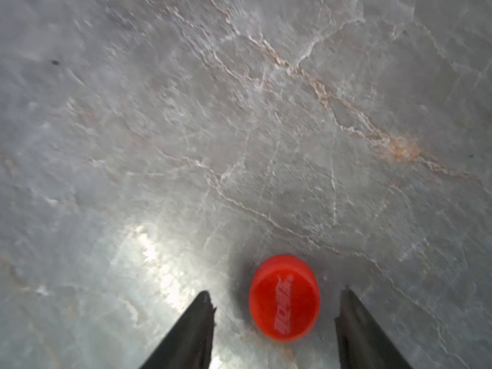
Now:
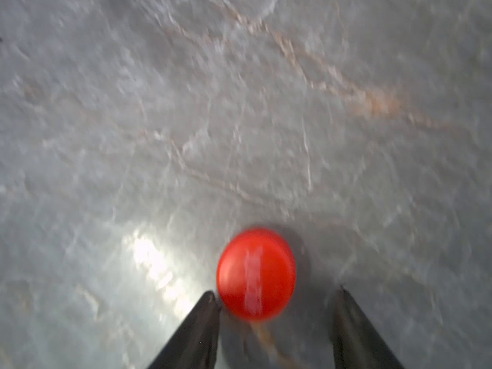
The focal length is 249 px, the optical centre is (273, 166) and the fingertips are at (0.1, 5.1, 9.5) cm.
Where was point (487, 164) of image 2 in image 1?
out of view
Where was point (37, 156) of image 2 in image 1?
[87, 174]
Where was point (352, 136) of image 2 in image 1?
[376, 177]
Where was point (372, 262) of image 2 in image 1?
[387, 292]
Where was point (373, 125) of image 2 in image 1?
[395, 169]
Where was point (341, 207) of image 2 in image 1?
[362, 241]
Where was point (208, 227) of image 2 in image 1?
[241, 251]
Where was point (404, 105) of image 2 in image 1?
[424, 152]
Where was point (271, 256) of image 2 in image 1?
[300, 283]
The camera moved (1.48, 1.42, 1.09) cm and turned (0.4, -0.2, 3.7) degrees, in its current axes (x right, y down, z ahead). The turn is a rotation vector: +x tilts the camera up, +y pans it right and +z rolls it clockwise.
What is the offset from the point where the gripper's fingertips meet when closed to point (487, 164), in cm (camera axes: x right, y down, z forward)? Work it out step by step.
Same point in image 1: out of view, so can't triangulate
Depth ≈ 9.9 cm
Right of the camera = (x - centre x) · depth / focal length = (487 - 273) · 9.9 / 249 = 8.5 cm
Down from the camera = (y - centre y) · depth / focal length = (164 - 166) · 9.9 / 249 = -0.1 cm
From the fingertips = (right, down, depth) - fingertips = (8.5, -0.1, 9.9) - (0.1, 5.1, 9.5) = (8.4, -5.2, 0.4) cm
Would the fingertips close on that exact spot? no
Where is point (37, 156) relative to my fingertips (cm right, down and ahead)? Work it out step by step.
Same point in image 1: (87, 174)
Lens distortion: small
Corrected for the turn = (87, 174) rotated by (-0.4, 0.2, -3.7) degrees = (89, 188)
Disparity in x = 89 - 37 = 52 px
Pixels from centre = 89 - 273 = -184 px
Depth = (focal length · move right - pixels from centre · move ahead) / disparity = (249 · 1.48 - (-184) · 1.09) / 52 = (368.52 - (-200.56)) / 52 = 569.08 / 52 = 10.9 cm
Right of the camera = (x - centre x) · depth / focal length = (37 - 273) · 10.9 / 249 = -10.3 cm
Down from the camera = (y - centre y) · depth / focal length = (156 - 166) · 10.9 / 249 = -0.4 cm
From the fingertips = (right, down, depth) - fingertips = (-10.3, -0.4, 10.9) - (0.1, 5.1, 9.5) = (-10.4, -5.5, 1.4) cm
Would the fingertips close on that exact spot? no
